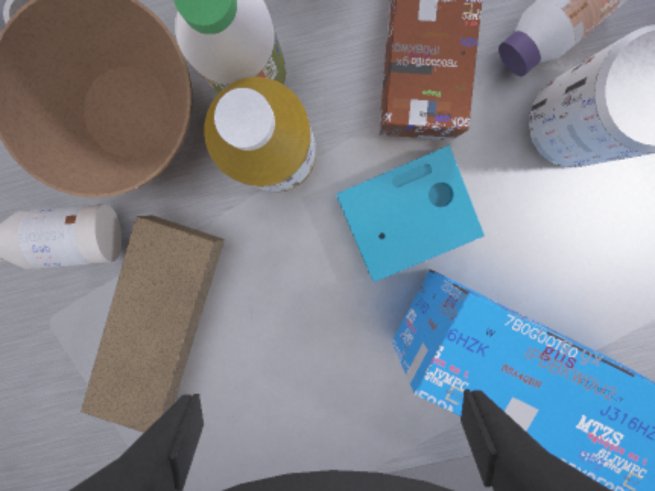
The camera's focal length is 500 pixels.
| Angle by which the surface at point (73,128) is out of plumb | 37 deg |
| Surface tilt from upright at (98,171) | 32 deg |
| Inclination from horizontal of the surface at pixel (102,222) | 89 deg |
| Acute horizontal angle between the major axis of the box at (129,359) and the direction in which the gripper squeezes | 70 deg |
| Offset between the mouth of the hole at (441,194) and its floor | 0.012 m |
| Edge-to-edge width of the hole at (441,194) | 0.019 m |
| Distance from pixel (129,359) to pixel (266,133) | 0.231 m |
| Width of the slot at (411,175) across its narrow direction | 0.009 m |
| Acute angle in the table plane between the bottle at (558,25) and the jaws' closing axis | 39 deg |
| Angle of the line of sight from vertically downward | 4 deg |
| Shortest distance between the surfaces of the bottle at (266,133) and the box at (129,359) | 0.052 m |
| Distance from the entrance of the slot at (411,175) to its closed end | 0.004 m |
